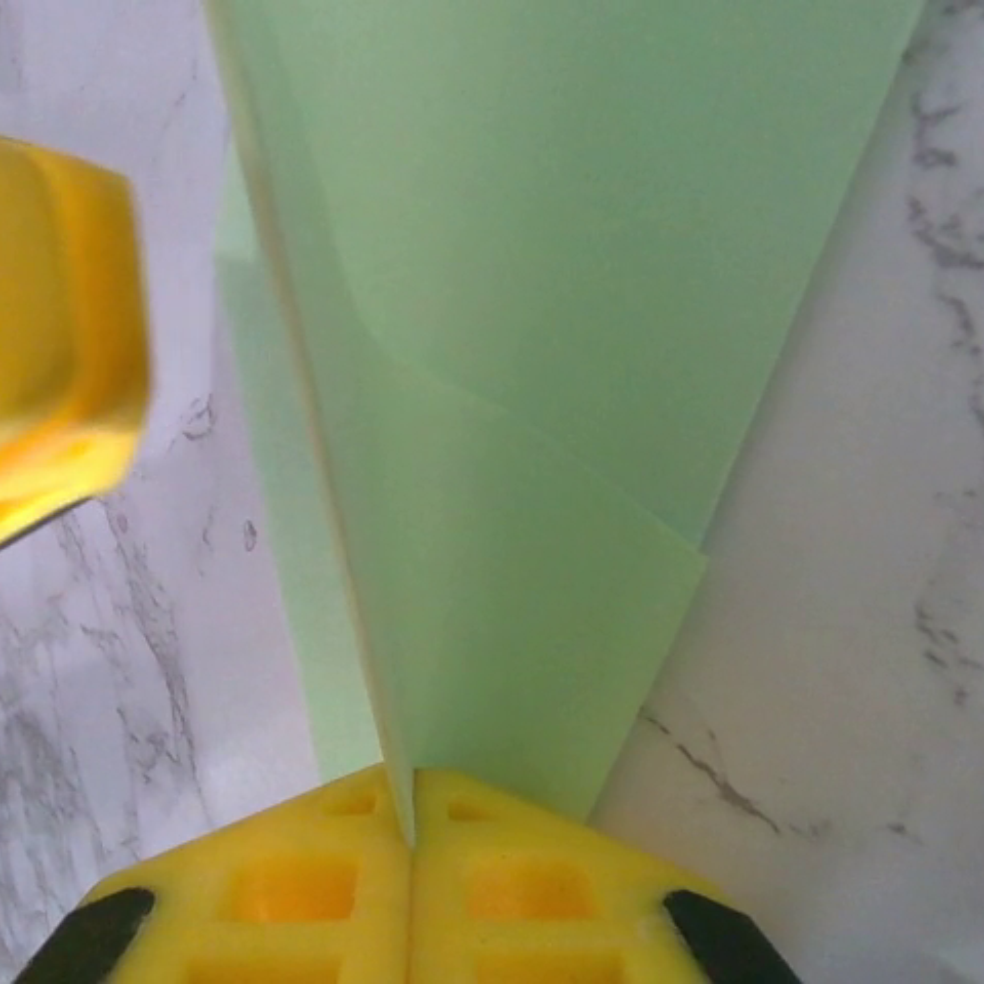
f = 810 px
### What is the lateral distance, with direction, from the gripper tips to the green paper located at [546, 216] (centimetres)?
1.3 cm right

### Robot, how far up or down in your own frame do you need to shift to line up with the green paper located at [546, 216] (centimetres)?
6.4 cm up

### Forward gap along the tool axis between gripper tips and the green paper located at [546, 216] (centimetres)?
around 1.7 cm

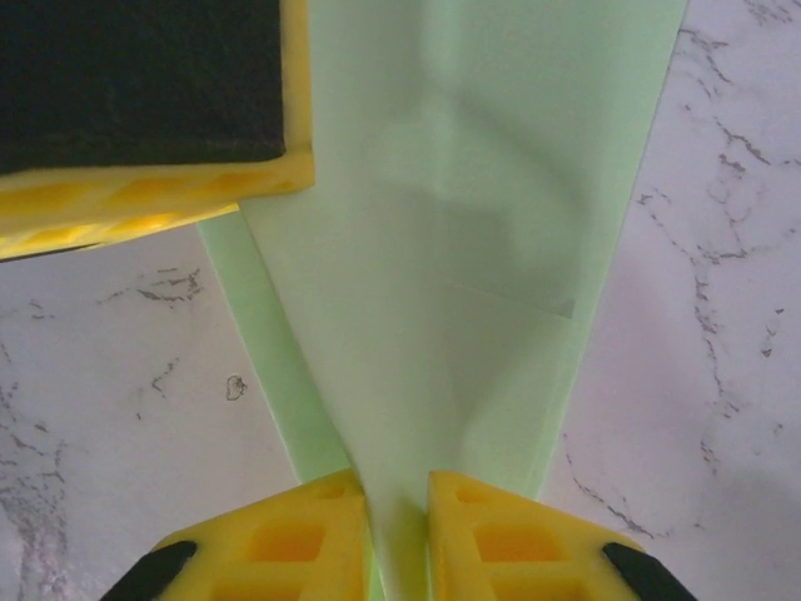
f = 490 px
### What is the lateral distance, with direction, from the gripper tips to the pale green paper located at [441, 263] (centimetres)?
0.8 cm right

### Robot, how far up or down in your own frame do you need to shift to line up with the pale green paper located at [441, 263] (centimetres)?
3.5 cm up

### Forward gap along the tool axis between gripper tips and the pale green paper located at [441, 263] (centimetres)?
around 3.2 cm

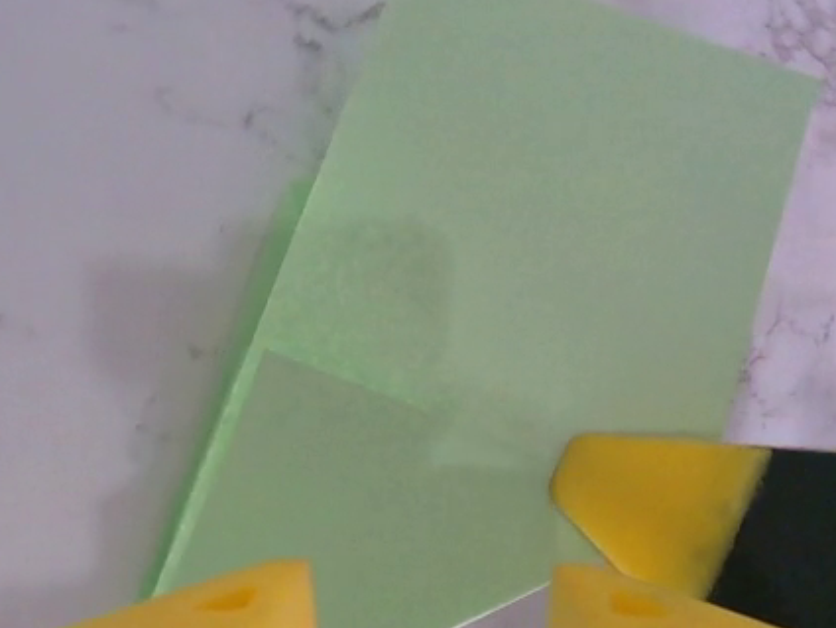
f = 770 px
### What is the lateral distance, with direction, from the gripper tips to the green paper located at [526, 262] (centimetres)?
1.8 cm right

### Robot, how far up or down in your own frame do you need to shift to line up with the green paper located at [526, 262] (centimetres)?
1.3 cm up

### Forward gap along the tool axis between gripper tips and the green paper located at [526, 262] (centimetres)?
around 7.9 cm

